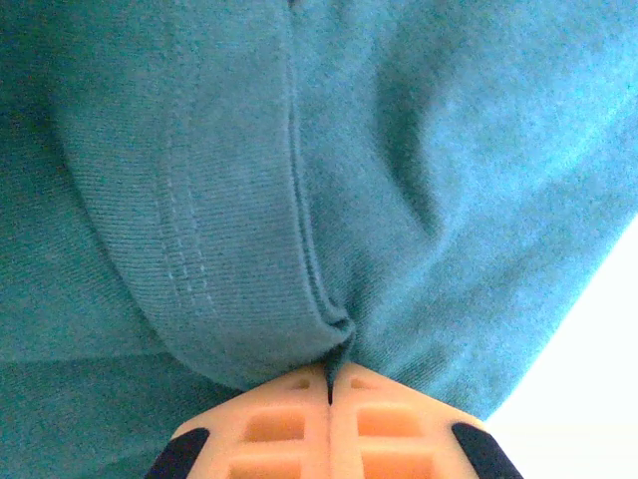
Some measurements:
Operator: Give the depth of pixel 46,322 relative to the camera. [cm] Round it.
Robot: approx. 8 centimeters
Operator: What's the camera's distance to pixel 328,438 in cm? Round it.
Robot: approx. 6 centimeters
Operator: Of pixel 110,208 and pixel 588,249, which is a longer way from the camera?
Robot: pixel 588,249
